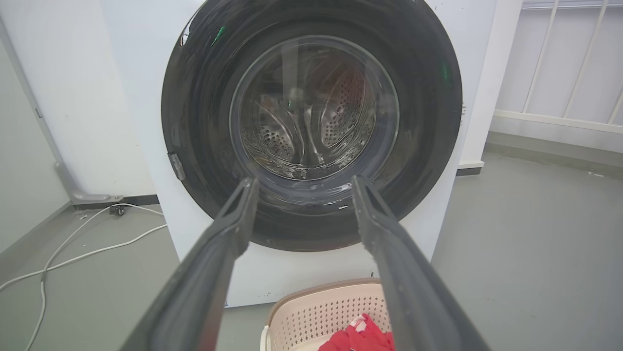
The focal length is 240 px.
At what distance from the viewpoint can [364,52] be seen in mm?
386

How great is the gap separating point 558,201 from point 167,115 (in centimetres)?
149.4

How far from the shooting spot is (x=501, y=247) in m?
0.801

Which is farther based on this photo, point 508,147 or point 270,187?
point 508,147

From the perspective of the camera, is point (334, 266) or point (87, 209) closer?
point (334, 266)

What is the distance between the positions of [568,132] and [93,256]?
258.6 cm

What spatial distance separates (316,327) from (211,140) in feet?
1.571

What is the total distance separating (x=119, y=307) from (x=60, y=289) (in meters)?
0.253

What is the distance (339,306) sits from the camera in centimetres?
55.0

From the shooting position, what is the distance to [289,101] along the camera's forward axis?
449 mm

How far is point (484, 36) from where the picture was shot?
0.395 meters

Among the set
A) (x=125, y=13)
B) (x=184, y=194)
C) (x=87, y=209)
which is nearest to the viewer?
(x=125, y=13)

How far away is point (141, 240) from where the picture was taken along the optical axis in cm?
90.6

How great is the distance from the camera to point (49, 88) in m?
0.847

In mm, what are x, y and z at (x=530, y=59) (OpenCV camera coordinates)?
(1387, -689, 1436)

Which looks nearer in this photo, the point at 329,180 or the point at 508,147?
the point at 329,180

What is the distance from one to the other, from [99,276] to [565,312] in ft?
4.503

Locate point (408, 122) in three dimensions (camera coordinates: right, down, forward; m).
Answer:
(0.176, -0.084, 0.426)

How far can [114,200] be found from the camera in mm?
1046

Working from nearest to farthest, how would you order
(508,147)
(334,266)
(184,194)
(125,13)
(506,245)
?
(125,13) < (184,194) < (334,266) < (506,245) < (508,147)

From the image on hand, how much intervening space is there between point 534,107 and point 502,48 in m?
0.832

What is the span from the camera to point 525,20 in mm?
1370

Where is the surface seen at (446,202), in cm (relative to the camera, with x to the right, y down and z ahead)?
(31.1, 7.5, 54.2)
